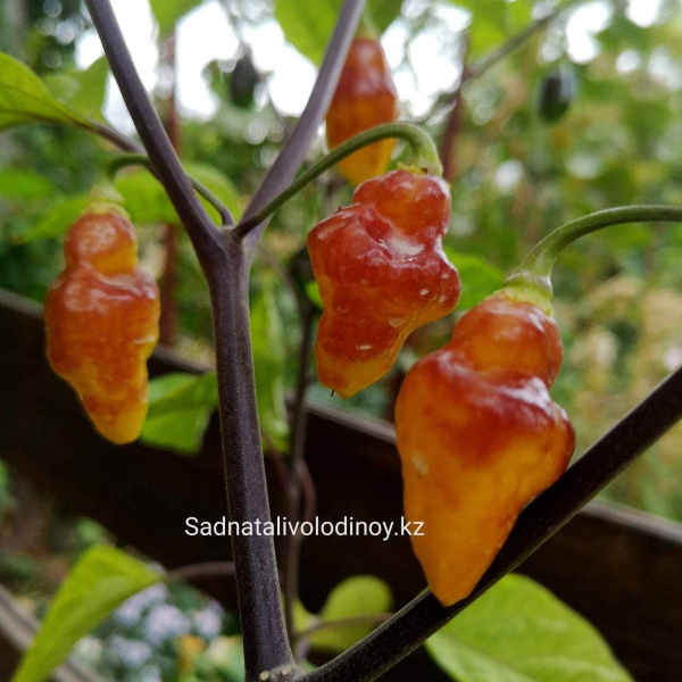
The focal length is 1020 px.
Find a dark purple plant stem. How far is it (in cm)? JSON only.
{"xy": [246, 468], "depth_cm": 16.2}
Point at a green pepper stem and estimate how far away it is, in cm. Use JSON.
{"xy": [349, 148], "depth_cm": 16.0}
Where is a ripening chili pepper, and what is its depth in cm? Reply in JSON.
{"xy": [480, 437], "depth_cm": 14.0}
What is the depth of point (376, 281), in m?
0.15
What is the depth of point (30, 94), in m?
0.20
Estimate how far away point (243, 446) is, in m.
0.16
